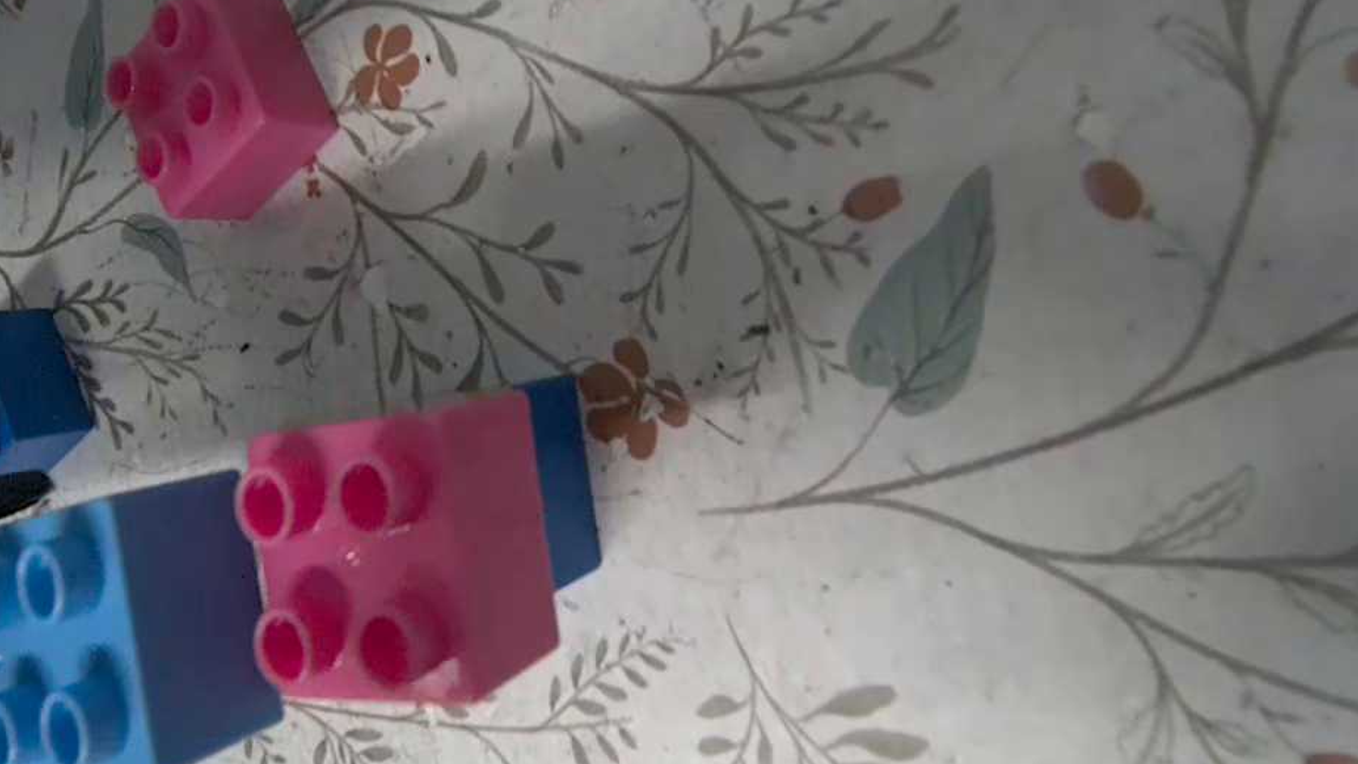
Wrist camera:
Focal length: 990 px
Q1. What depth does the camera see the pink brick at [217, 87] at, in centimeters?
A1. The pink brick at [217, 87] sits about 17.6 cm away.

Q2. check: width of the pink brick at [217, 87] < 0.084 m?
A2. Yes.

